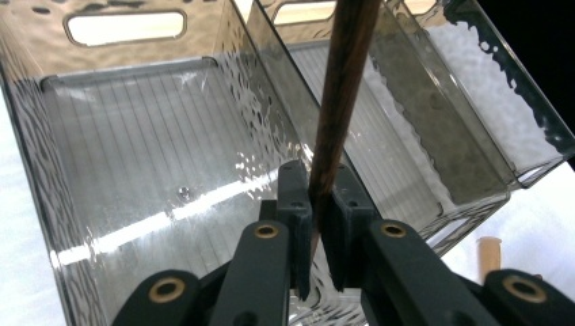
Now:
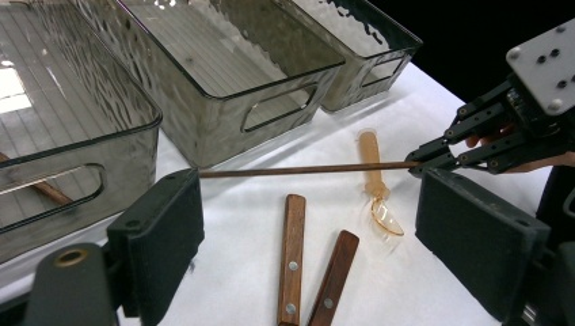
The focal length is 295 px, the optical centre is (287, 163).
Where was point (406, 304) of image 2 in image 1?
out of view
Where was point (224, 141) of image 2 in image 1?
hidden
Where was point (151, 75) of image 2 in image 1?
hidden
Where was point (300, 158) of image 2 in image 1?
hidden
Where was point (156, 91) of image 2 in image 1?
hidden
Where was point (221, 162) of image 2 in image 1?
hidden
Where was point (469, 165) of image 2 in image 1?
out of view
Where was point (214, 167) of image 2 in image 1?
hidden
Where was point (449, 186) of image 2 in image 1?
on the gripper
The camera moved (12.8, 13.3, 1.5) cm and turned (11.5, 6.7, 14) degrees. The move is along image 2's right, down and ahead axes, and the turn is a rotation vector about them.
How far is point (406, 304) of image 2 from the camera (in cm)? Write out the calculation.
Same point in image 1: out of view, so can't triangulate
Depth ≈ 22.2 cm
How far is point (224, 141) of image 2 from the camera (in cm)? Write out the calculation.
Same point in image 1: hidden, so can't triangulate
Depth ≈ 22.4 cm
